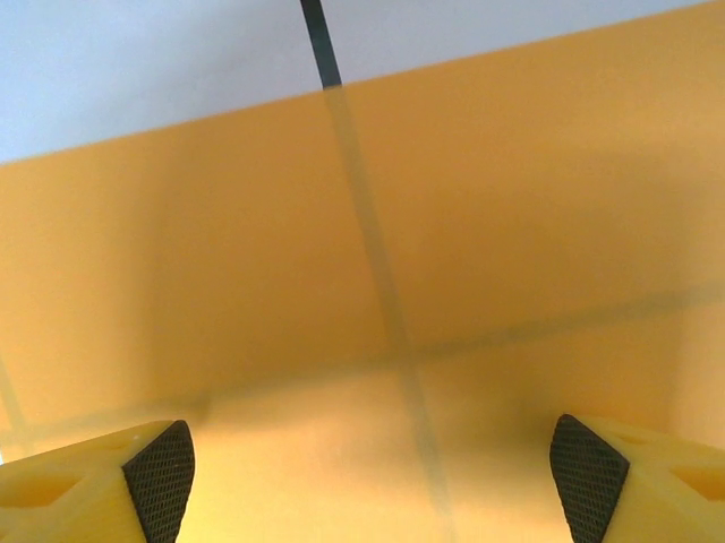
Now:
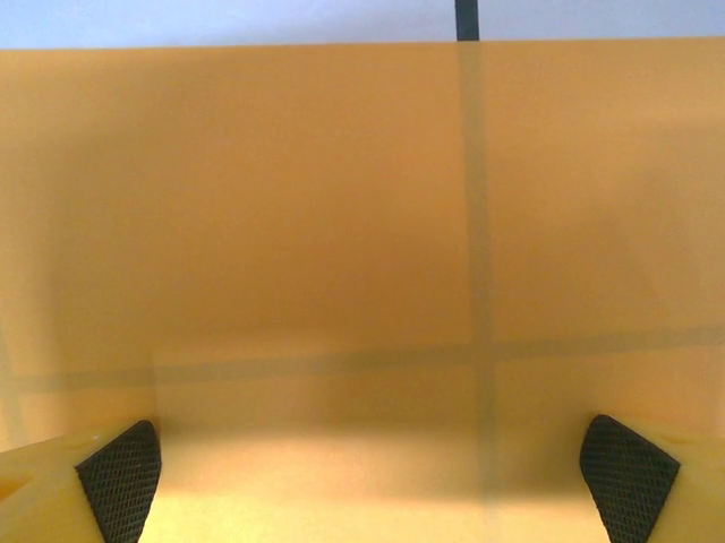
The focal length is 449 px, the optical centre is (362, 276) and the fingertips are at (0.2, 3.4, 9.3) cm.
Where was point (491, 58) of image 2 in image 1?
[355, 98]
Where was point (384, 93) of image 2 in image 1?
[272, 145]
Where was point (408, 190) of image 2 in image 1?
[308, 227]
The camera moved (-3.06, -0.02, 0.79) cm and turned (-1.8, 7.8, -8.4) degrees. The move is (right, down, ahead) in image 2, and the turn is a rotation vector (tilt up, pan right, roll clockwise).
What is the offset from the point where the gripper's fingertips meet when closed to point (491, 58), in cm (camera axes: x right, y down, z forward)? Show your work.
Match in image 1: (355, 98)
Lens distortion: small
Without the rotation = (355, 98) rotated by (1.8, -7.8, 8.4) degrees = (321, 76)
Parallax in x = 321 − 491 = -170 px
Pixels from centre = 321 − 362 = -41 px
Depth = (focal length × move right − pixels from centre × move ahead) ÷ parallax = (449 × (-3.06) − (-41) × 0.79) ÷ (-170) = (-1373.94 − (-32.39)) ÷ (-170) = -1341.55 ÷ (-170) = 7.9 cm
Right of the camera = (x − centre x) × depth ÷ focal length = (491 − 362) × 7.9 ÷ 449 = 2.3 cm
Down from the camera = (y − centre y) × depth ÷ focal length = (58 − 276) × 7.9 ÷ 449 = -3.8 cm
Offset = (right, down, depth) − fingertips = (2.3, -3.8, 7.9) − (0.2, 3.4, 9.3) = (2.1, -7.2, -1.4) cm
Between the fingers? no
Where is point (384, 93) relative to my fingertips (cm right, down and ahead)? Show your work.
Match in image 1: (272, 145)
Lens distortion: small
Without the rotation = (272, 145) rotated by (1.8, -7.8, 8.4) degrees = (228, 108)
Parallax in x = 228 − 384 = -156 px
Pixels from centre = 228 − 362 = -134 px
Depth = (focal length × move right − pixels from centre × move ahead) ÷ parallax = (449 × (-3.06) − (-134) × 0.79) ÷ (-156) = (-1373.94 − (-105.86)) ÷ (-156) = -1268.08 ÷ (-156) = 8.1 cm
Right of the camera = (x − centre x) × depth ÷ focal length = (384 − 362) × 8.1 ÷ 449 = 0.4 cm
Down from the camera = (y − centre y) × depth ÷ focal length = (93 − 276) × 8.1 ÷ 449 = -3.3 cm
Offset = (right, down, depth) − fingertips = (0.4, -3.3, 8.1) − (0.2, 3.4, 9.3) = (0.2, -6.7, -1.2) cm
Between the fingers? no
